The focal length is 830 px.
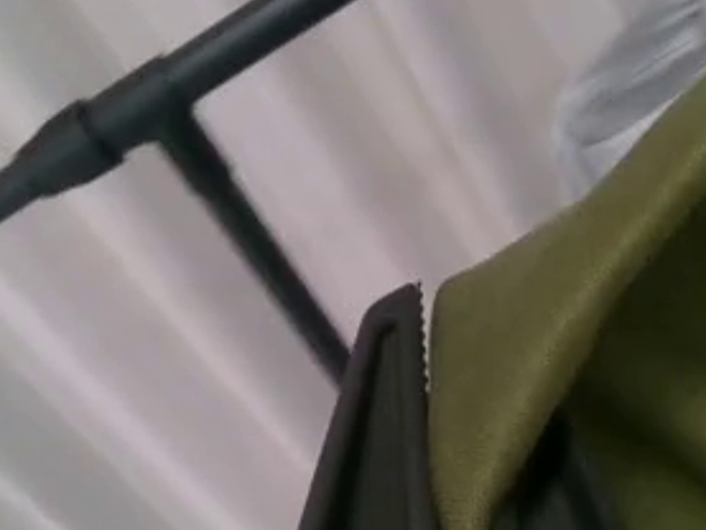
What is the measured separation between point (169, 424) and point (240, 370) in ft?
0.446

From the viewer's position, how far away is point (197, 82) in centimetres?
39.6

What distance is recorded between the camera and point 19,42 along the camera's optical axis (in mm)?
957

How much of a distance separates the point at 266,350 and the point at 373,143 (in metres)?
0.330

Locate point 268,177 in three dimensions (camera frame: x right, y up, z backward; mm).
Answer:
(-104, 107, -1043)

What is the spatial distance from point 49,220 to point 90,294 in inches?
4.48

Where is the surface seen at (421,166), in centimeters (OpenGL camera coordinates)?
(8.9, 12.3, -106.4)

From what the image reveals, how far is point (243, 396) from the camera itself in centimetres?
118.2

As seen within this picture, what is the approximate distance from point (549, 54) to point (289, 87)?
320 millimetres

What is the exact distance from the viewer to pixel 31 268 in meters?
1.068

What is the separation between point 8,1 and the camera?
3.085ft

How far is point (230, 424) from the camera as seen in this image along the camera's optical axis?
119.6cm

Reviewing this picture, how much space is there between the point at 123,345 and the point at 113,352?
0.019 m

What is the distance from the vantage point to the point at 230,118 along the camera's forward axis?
3.304 ft

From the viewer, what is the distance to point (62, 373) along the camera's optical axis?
3.708 ft

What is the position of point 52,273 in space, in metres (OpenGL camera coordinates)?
(-0.391, -0.014, -1.073)

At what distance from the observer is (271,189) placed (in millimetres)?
1046
